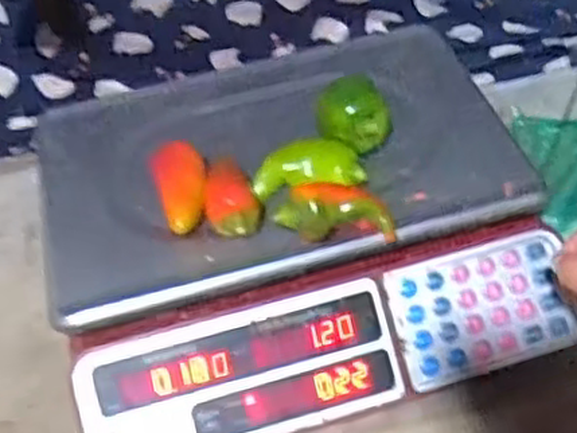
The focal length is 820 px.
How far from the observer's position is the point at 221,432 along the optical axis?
0.533 metres

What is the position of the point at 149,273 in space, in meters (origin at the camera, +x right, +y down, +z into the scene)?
(-0.092, 0.038, 0.546)

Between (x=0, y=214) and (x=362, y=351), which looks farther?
(x=0, y=214)

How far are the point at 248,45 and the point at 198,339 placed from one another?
347 millimetres

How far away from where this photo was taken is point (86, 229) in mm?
565

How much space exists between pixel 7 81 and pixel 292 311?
366 mm

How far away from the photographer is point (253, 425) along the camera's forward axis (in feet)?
1.758

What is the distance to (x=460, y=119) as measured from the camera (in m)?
0.620

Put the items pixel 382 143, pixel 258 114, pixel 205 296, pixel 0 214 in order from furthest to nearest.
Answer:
1. pixel 0 214
2. pixel 258 114
3. pixel 382 143
4. pixel 205 296

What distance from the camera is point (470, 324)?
1.820 feet

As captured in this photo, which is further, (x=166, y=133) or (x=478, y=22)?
(x=478, y=22)

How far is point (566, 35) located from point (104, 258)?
53.2 centimetres

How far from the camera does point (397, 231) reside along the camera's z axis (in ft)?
1.814

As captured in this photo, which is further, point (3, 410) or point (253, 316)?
point (3, 410)

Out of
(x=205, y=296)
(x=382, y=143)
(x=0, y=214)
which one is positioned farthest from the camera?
(x=0, y=214)

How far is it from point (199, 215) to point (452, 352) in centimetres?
19.5

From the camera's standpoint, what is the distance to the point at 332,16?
2.578 ft

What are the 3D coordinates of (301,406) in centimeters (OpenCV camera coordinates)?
(0.9, 12.6, 54.1)

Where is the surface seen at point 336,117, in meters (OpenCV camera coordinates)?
(0.034, -0.070, 0.573)

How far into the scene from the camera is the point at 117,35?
29.30 inches

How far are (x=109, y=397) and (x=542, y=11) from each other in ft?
1.892

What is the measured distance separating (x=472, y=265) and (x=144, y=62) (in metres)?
0.382

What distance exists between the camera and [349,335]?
54.8 cm
